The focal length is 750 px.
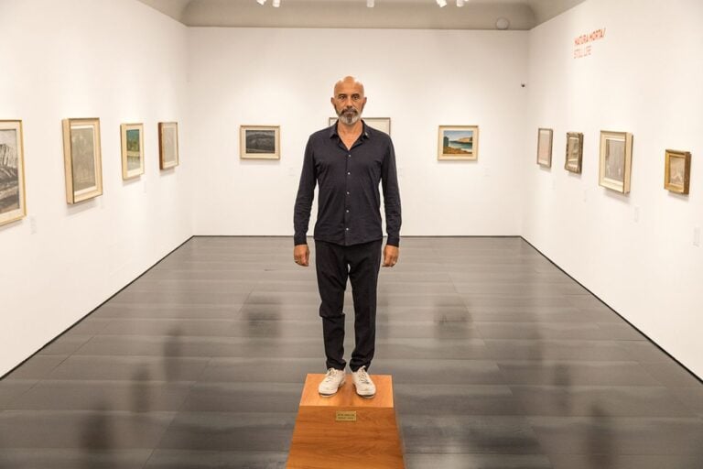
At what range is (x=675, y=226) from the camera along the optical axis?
7.46 metres

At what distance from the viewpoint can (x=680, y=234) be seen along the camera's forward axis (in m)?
7.32

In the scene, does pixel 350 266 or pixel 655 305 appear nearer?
pixel 350 266

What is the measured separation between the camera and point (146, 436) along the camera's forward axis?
5.38m

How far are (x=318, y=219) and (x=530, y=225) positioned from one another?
382 inches

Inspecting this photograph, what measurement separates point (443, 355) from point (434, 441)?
2.04m

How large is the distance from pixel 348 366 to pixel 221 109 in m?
8.89

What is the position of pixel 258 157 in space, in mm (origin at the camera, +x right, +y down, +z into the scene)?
(-1833, -1526, 14719)

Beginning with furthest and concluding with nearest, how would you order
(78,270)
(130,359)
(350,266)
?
(78,270), (130,359), (350,266)

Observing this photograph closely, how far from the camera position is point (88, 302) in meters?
8.81

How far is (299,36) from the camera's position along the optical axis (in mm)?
14430

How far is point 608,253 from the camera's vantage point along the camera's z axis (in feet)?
31.2

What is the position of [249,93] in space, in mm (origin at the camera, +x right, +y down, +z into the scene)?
(-1995, -2746, 14578)

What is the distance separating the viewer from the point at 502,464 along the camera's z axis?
4980 mm

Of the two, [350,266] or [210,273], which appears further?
[210,273]

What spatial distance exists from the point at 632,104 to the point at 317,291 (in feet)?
14.9

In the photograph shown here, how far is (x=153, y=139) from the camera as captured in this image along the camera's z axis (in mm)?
12031

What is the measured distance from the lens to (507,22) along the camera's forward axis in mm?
14469

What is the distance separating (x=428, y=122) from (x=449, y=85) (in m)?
0.82

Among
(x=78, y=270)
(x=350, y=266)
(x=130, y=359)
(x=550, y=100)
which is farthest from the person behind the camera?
(x=550, y=100)

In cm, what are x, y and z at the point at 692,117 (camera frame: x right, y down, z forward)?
(325, -111, 712)

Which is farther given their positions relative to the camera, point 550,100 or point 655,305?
point 550,100

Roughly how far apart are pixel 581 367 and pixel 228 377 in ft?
10.8
